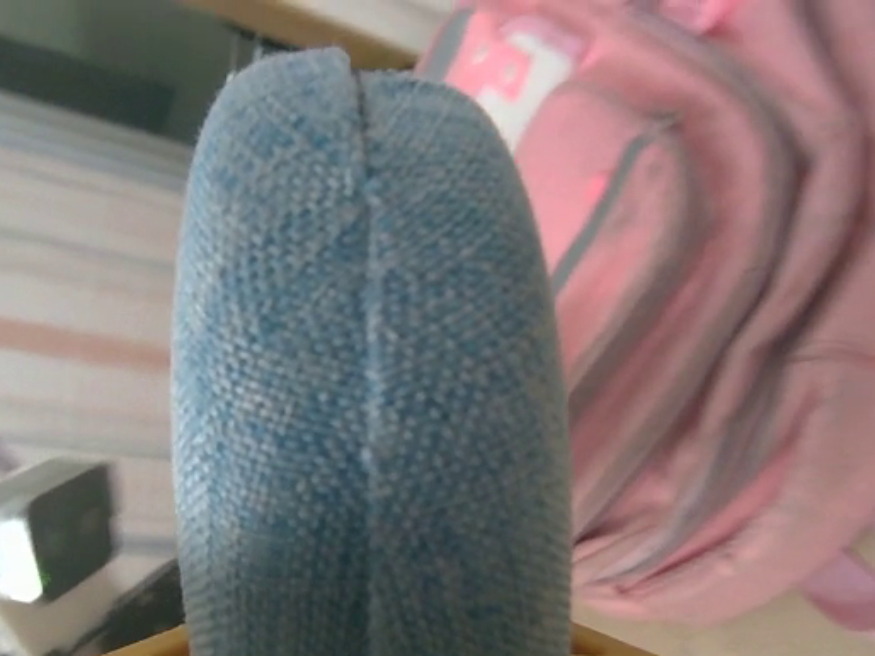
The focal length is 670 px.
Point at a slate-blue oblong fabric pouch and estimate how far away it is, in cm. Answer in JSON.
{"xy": [371, 467], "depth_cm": 5.2}
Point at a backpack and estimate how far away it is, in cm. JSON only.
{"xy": [715, 152], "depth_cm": 26.5}
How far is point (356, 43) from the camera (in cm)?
68.6
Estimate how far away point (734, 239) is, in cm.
25.2
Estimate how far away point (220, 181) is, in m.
0.056
